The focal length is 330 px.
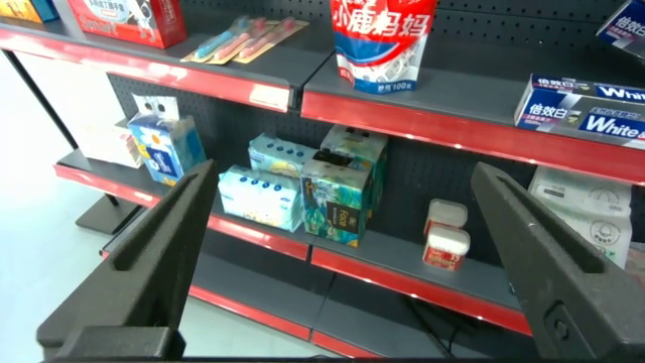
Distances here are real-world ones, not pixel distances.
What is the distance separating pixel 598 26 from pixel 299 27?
20.76 inches

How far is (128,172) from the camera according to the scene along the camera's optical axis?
939 mm

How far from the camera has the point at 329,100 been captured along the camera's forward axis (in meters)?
0.490

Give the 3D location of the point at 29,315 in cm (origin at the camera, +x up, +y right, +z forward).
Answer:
(-45.5, -101.4, 115.3)

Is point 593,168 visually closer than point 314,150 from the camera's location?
Yes

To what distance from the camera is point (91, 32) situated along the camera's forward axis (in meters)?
0.677

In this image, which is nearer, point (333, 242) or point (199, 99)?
point (333, 242)

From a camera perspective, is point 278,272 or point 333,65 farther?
point 278,272

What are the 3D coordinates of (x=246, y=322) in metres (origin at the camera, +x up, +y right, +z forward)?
(-0.462, -0.251, 1.113)

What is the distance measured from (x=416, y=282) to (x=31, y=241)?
1.524 metres

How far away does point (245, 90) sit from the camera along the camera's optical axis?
53.0 cm

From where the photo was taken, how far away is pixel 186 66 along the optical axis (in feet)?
1.844

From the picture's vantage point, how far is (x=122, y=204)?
1476 millimetres

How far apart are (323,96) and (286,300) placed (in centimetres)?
73.1

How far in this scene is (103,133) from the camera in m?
0.914

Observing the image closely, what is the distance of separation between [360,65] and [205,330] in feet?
3.323

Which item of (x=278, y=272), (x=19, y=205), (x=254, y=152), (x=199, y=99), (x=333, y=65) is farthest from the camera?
(x=19, y=205)

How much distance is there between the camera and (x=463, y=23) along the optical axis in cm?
61.7

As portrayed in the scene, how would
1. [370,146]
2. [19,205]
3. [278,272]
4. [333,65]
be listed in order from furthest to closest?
[19,205]
[278,272]
[370,146]
[333,65]

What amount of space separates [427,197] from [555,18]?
0.440m

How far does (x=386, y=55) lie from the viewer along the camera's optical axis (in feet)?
1.490

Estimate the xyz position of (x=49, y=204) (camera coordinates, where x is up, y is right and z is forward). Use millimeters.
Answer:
(-88, -1213, 1480)

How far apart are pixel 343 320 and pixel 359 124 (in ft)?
2.309
